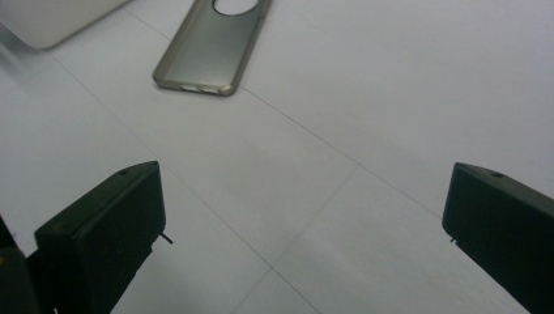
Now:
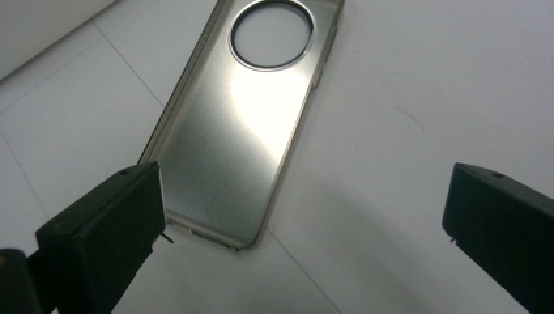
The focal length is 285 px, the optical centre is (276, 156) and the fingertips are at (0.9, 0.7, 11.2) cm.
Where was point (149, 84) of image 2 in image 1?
[161, 31]
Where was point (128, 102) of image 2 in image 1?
[148, 42]
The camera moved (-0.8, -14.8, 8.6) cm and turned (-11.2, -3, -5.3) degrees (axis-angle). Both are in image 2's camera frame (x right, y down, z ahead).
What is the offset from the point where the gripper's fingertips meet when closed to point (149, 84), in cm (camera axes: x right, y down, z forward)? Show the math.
Match in image 1: (161, 31)
Lens distortion: small
Corrected for the turn = (161, 31) rotated by (11.2, 3, 5.3) degrees = (181, -50)
Shift in y = -50 - 84 = -134 px
Pixels from centre = -50 - 156 = -206 px
Depth = (focal length * move down - pixels from centre * move ahead) / shift = (285 * (-14.8) - (-206) * 8.6) / (-134) = (-4218 - (-1771.6)) / (-134) = -2446.4 / (-134) = 18.3 cm
Right of the camera = (x - centre x) * depth / focal length = (149 - 276) * 18.3 / 285 = -8.2 cm
Down from the camera = (y - centre y) * depth / focal length = (84 - 156) * 18.3 / 285 = -4.6 cm
Offset = (right, down, depth) - fingertips = (-8.2, -4.6, 18.3) - (0.9, 0.7, 11.2) = (-9.1, -5.3, 7.1) cm
Between the fingers? no
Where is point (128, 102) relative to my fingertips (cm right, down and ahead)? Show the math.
Match in image 1: (148, 42)
Lens distortion: small
Corrected for the turn = (148, 42) rotated by (11.2, 3, 5.3) degrees = (167, -38)
Shift in y = -38 - 102 = -140 px
Pixels from centre = -38 - 156 = -194 px
Depth = (focal length * move down - pixels from centre * move ahead) / shift = (285 * (-14.8) - (-194) * 8.6) / (-140) = (-4218 - (-1668.4)) / (-140) = -2549.6 / (-140) = 18.2 cm
Right of the camera = (x - centre x) * depth / focal length = (128 - 276) * 18.2 / 285 = -9.5 cm
Down from the camera = (y - centre y) * depth / focal length = (102 - 156) * 18.2 / 285 = -3.4 cm
Offset = (right, down, depth) - fingertips = (-9.5, -3.4, 18.2) - (0.9, 0.7, 11.2) = (-10.4, -4.1, 7.0) cm
Between the fingers? no
